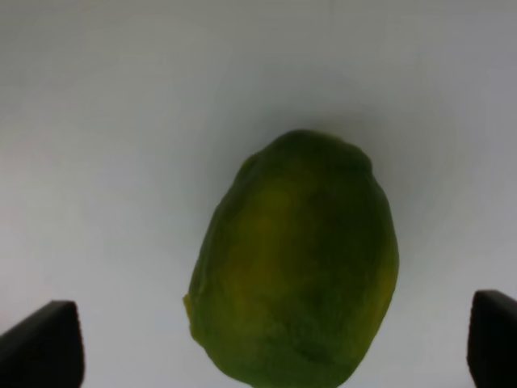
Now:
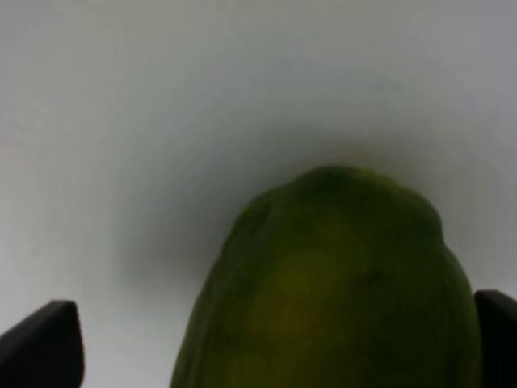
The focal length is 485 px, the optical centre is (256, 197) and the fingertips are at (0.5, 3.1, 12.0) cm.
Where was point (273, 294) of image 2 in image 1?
[253, 207]
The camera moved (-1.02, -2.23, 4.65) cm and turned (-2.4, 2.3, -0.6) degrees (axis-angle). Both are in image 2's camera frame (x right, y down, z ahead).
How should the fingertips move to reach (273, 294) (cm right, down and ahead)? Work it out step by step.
Match in image 1: (253, 207)
Lens distortion: small
With the camera's turn undone = (253, 207) rotated by (2.4, -2.3, 0.6) degrees = (234, 187)
Disparity in y = 187 - 294 = -107 px
Pixels from centre = 187 - 197 = -10 px
Depth = (focal length × move down - pixels from centre × move ahead) / disparity = (485 × (-2.23) - (-10) × 4.65) / (-107) = (-1081.55 - (-46.5)) / (-107) = -1035.05 / (-107) = 9.7 cm
Right of the camera = (x - centre x) × depth / focal length = (273 - 256) × 9.7 / 485 = 0.3 cm
Down from the camera = (y - centre y) × depth / focal length = (294 - 197) × 9.7 / 485 = 1.9 cm
From the fingertips = (right, down, depth) - fingertips = (0.3, 1.9, 9.7) - (0.5, 3.1, 12.0) = (-0.2, -1.2, -2.3) cm
Between the fingers? no
